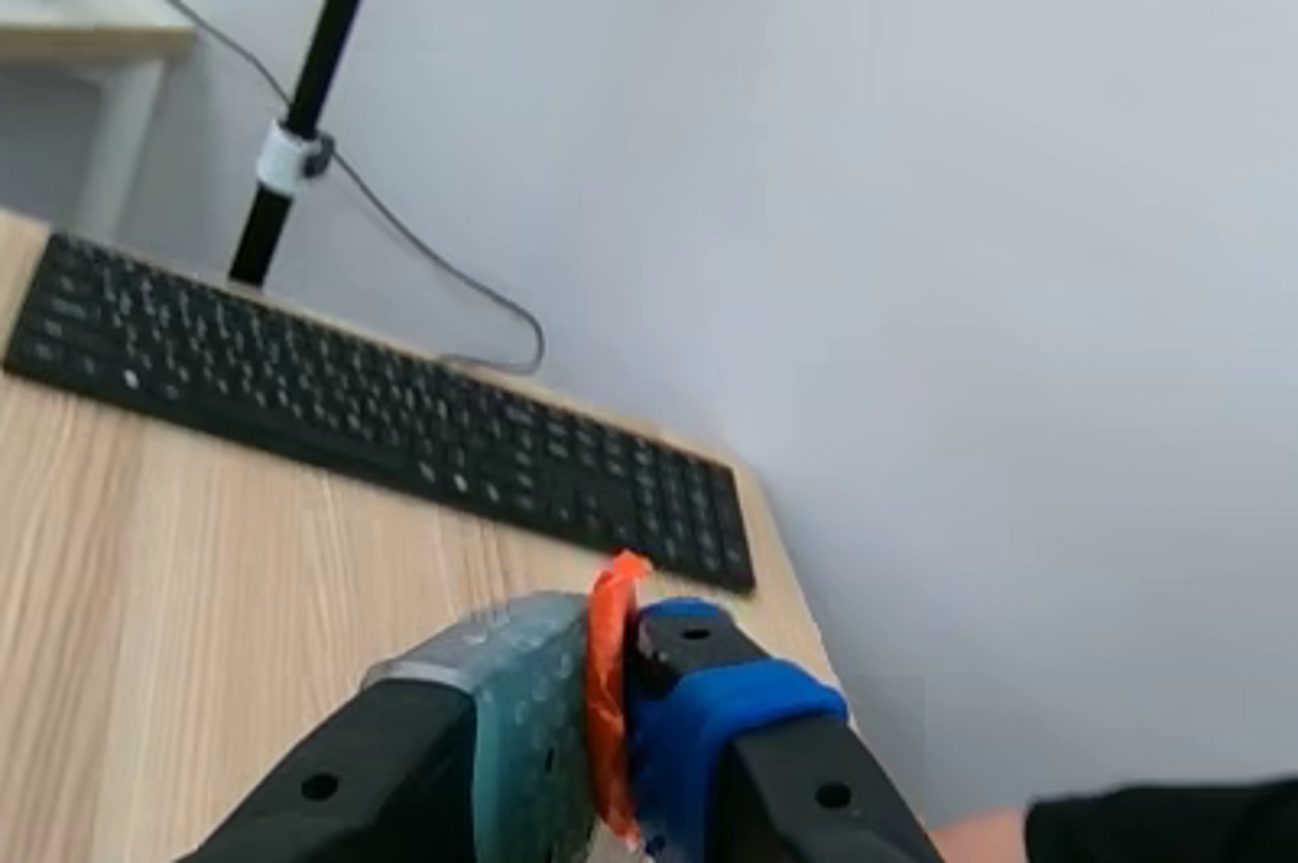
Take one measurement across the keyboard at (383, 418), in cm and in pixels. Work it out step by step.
Real span ≈ 41.0 cm
Opposite edges: (23, 298), (744, 538)
Span in pixels = √((744 - 23)² + (538 - 298)²) = 760 px
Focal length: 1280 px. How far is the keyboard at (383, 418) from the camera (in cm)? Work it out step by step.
Distance = focal length × real span / span in pixels = 1280 × 41.0 / 760 = 69.1 cm
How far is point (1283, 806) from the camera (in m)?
0.54
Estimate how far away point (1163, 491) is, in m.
0.78
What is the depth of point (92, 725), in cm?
48.1
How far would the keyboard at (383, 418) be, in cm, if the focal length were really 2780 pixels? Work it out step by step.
Distance = focal length × real span / span in pixels = 2780 × 41.0 / 760 = 150.0 cm
